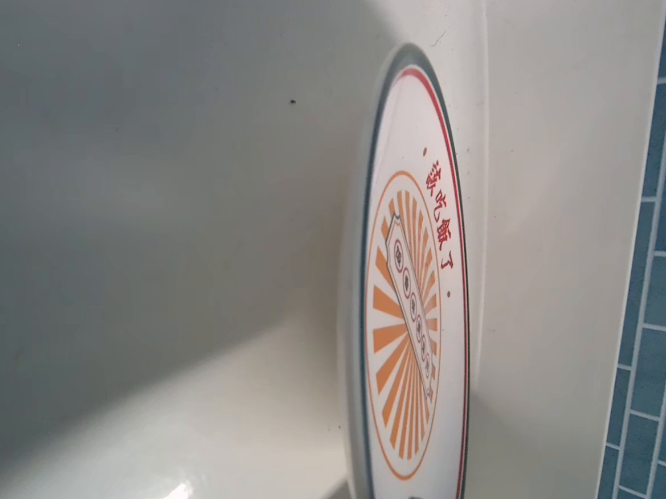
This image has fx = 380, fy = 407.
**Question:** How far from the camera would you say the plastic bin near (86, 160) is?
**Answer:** roughly 0.090 m

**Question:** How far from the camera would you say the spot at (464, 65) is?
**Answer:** roughly 0.191 m

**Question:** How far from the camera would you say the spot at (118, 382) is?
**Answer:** roughly 0.096 m

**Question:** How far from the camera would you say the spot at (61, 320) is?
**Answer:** roughly 0.088 m

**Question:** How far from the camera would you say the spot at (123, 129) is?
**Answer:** roughly 0.094 m

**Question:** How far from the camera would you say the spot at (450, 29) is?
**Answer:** roughly 0.181 m

